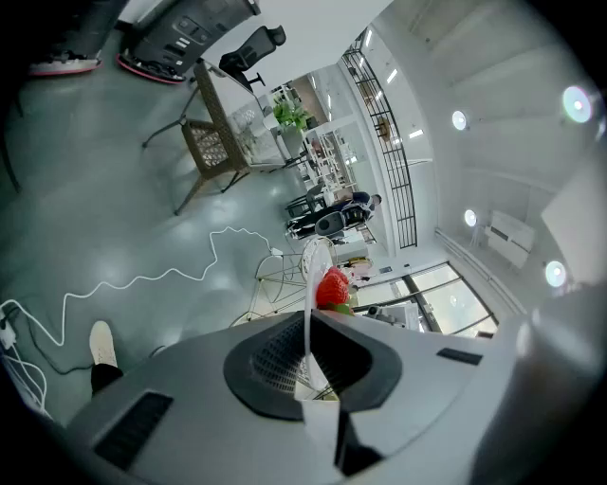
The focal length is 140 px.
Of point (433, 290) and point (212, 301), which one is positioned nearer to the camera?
point (212, 301)

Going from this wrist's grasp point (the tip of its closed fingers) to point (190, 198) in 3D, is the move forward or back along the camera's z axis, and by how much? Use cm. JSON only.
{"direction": "forward", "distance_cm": 59.6}

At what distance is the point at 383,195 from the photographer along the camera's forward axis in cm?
454.9

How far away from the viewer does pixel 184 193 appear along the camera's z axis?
2.689ft

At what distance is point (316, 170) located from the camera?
478.1 centimetres

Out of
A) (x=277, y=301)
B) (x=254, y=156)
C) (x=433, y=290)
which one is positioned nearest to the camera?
(x=254, y=156)

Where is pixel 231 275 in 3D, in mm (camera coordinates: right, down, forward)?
(-594, 271, 1073)

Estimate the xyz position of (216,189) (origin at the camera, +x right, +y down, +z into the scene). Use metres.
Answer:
(-0.803, -0.474, 1.139)

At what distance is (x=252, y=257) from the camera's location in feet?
4.551

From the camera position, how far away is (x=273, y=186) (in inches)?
93.94

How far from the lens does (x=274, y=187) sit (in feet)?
7.937

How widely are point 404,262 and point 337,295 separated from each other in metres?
6.160

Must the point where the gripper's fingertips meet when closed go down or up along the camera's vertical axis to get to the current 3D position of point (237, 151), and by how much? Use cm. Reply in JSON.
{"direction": "up", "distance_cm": 42.4}

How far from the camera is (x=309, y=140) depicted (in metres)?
2.381

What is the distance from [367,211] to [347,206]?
302 mm

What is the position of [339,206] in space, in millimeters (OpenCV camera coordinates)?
(523, -557, 2142)

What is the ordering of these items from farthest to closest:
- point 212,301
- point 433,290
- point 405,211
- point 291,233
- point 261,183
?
point 405,211, point 433,290, point 291,233, point 261,183, point 212,301

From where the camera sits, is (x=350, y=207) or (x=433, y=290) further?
(x=433, y=290)

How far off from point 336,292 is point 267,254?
1.602 m

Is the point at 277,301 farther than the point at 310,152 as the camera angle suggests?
No

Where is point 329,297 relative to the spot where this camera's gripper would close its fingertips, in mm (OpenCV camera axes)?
(15, 1, 21)

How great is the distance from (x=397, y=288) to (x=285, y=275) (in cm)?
453.7

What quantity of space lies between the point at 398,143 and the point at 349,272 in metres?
5.054

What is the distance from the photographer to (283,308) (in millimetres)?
1580

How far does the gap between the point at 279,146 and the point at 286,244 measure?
4.854ft

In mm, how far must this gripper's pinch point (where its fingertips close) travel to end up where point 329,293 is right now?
27

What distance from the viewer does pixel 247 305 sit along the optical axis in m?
1.117
